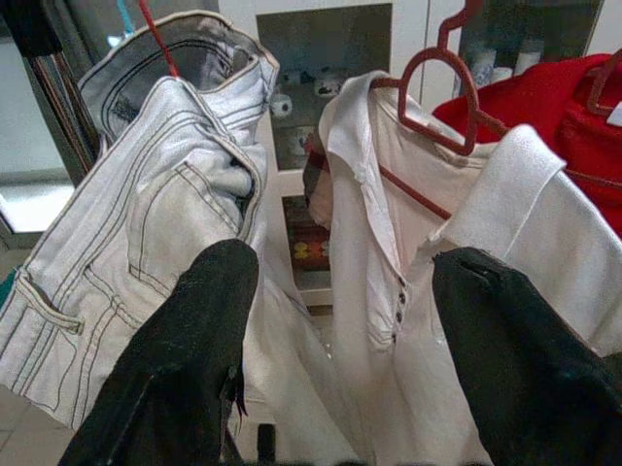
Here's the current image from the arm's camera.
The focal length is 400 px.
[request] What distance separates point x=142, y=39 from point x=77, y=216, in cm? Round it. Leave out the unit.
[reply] 16
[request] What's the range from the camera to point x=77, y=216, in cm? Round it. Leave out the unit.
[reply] 24
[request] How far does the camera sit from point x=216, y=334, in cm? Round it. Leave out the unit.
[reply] 7
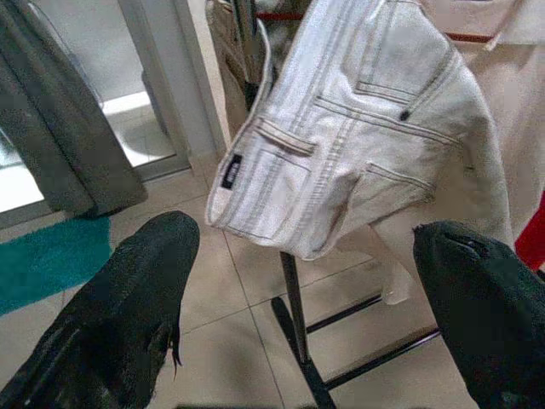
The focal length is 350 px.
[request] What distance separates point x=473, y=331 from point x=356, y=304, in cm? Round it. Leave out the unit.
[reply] 90
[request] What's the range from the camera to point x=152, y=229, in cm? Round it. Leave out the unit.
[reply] 8
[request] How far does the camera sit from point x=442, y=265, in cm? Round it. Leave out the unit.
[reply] 9
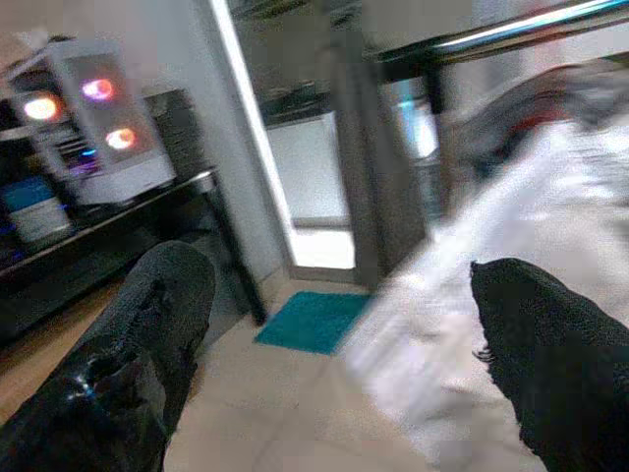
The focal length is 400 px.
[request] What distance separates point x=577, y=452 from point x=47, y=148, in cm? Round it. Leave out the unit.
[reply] 130
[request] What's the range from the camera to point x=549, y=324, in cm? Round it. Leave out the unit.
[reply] 7
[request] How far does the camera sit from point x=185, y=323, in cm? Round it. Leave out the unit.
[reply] 8
